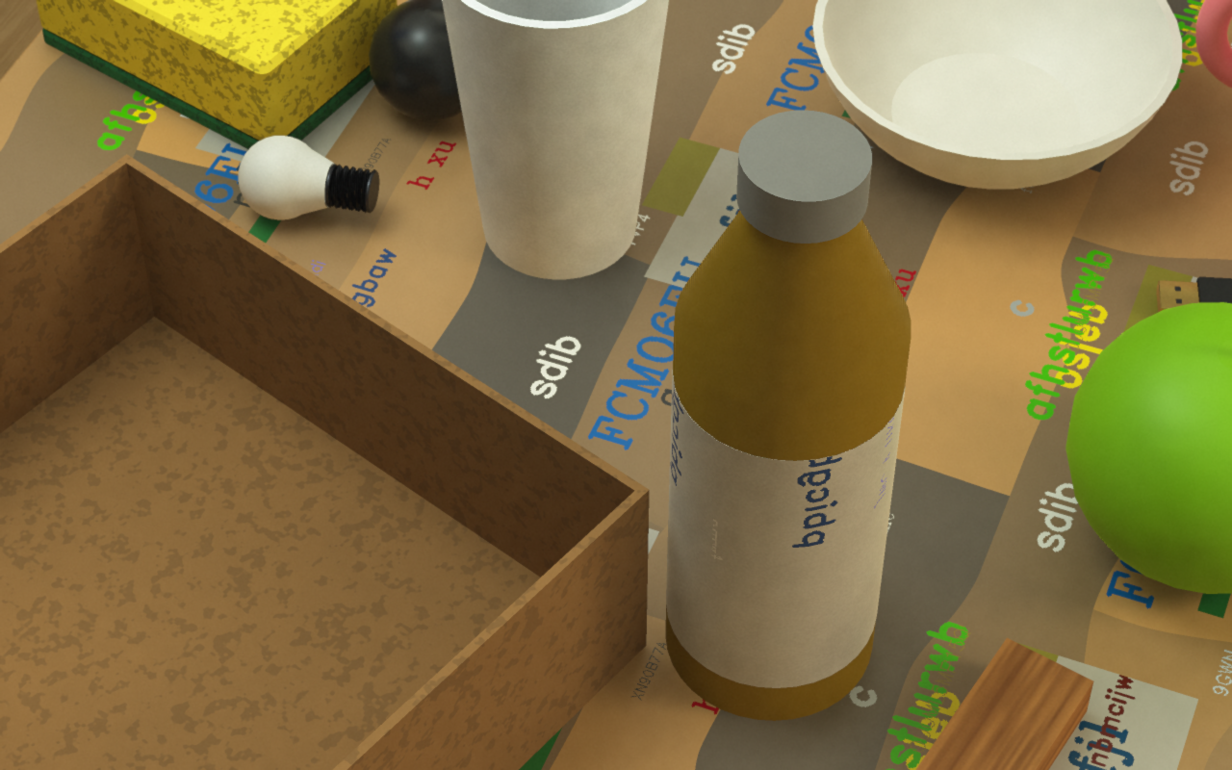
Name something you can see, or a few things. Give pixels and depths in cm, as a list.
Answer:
- bottle (784, 430): 62.8 cm
- bowl (999, 81): 88.1 cm

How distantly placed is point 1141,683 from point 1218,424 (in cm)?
7.8

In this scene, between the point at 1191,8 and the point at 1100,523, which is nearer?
the point at 1100,523

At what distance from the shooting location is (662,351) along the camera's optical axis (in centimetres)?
80.5

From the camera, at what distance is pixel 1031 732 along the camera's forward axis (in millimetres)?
696

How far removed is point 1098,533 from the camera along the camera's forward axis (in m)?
0.729

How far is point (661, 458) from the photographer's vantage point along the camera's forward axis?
2.548ft

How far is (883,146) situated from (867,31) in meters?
0.061

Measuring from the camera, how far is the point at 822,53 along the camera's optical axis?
2.747 ft

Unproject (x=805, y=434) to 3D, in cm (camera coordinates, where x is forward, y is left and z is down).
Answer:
(62.9, -4.4, 1.2)

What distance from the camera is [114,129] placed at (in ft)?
2.854

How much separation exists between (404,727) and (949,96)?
33.6 cm

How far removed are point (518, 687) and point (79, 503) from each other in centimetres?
15.8

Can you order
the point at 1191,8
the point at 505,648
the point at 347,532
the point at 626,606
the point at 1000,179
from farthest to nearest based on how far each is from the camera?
the point at 1191,8
the point at 1000,179
the point at 347,532
the point at 626,606
the point at 505,648

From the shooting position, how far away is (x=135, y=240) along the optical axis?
0.784m

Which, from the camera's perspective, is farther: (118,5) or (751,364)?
(118,5)

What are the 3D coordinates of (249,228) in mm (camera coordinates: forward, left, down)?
(839, 115, -49)

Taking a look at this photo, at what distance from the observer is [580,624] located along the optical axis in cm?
69.0
